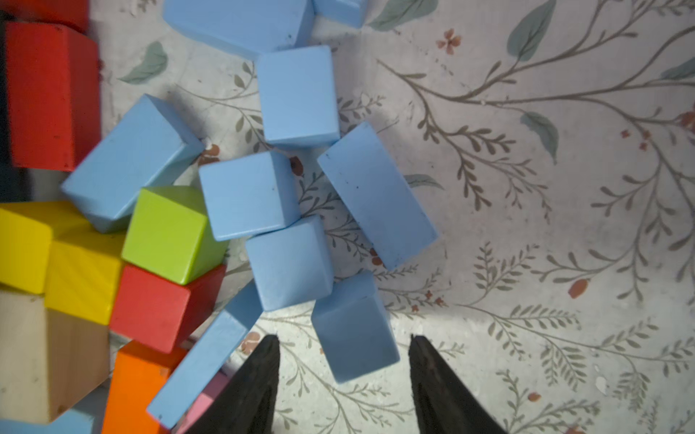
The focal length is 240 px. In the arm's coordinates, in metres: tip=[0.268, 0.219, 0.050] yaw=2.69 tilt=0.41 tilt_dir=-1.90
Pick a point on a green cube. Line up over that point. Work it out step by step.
Green cube: pixel (169, 232)
Spot straight below the gripper: (347, 337)
Gap right in the image ≈ -0.074 m
Gap up in the image ≈ 0.043 m
Image right, in the arm's axes = (cos(yaw), sin(yaw)) = (cos(2.69), sin(2.69)) = (-0.900, 0.436)
Image up, in the arm's axes = (-sin(yaw), cos(yaw)) = (-0.436, -0.900)
Move = gap right · image right + gap up · image up = -0.074 · (-0.900, 0.436) + 0.043 · (-0.436, -0.900) = (0.048, -0.071) m
Target = tip + move = (0.268, 0.219) + (0.048, -0.071) = (0.316, 0.148) m
Distance to move = √(0.048² + (-0.071)²) = 0.086 m
Lined up to begin with (within 0.02 m)? 0.086 ≥ 0.02, so no
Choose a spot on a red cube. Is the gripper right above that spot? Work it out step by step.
Red cube: pixel (158, 304)
Spot straight below the gripper: (347, 337)
Gap right in the image ≈ -0.081 m
Gap up in the image ≈ 0.014 m
Image right, in the arm's axes = (cos(yaw), sin(yaw)) = (cos(2.69), sin(2.69)) = (-0.900, 0.436)
Image up, in the arm's axes = (-sin(yaw), cos(yaw)) = (-0.436, -0.900)
Move = gap right · image right + gap up · image up = -0.081 · (-0.900, 0.436) + 0.014 · (-0.436, -0.900) = (0.067, -0.048) m
Target = tip + move = (0.268, 0.219) + (0.067, -0.048) = (0.335, 0.171) m
Distance to move = √(0.067² + (-0.048)²) = 0.082 m
Lined up (within 0.02 m)? 0.082 ≥ 0.02, so no
